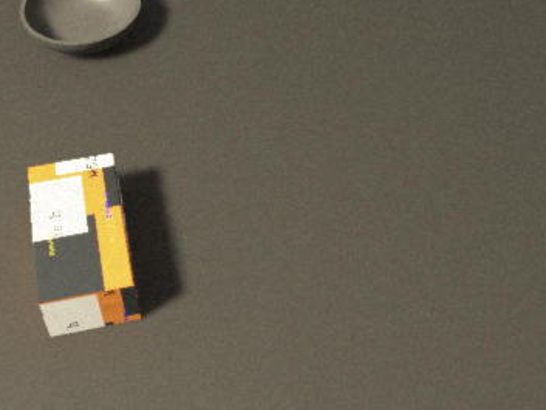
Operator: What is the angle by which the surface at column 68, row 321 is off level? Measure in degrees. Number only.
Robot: 90
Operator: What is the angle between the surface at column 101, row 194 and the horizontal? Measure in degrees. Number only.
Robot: 0
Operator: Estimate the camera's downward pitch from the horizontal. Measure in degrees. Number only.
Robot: 52
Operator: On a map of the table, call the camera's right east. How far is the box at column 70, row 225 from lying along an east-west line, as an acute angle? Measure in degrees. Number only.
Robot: 76
